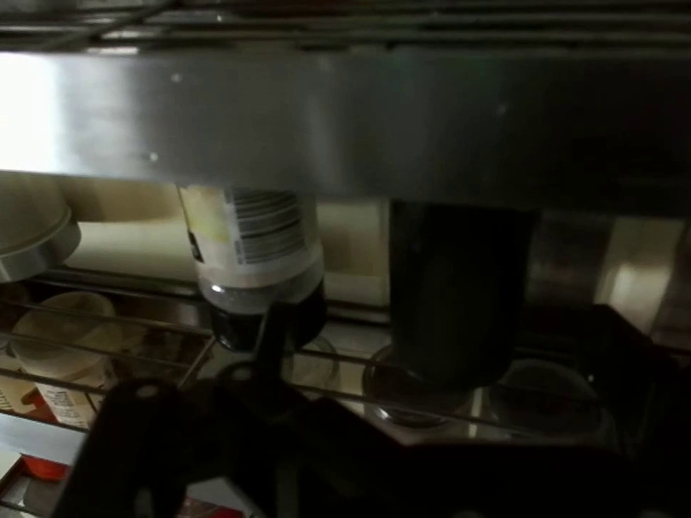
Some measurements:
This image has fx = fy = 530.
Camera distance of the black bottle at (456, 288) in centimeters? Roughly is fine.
The depth is 15 centimeters.
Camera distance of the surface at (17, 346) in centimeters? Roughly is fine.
The depth is 23 centimeters.
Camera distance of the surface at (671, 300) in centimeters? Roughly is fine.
The depth is 19 centimeters.
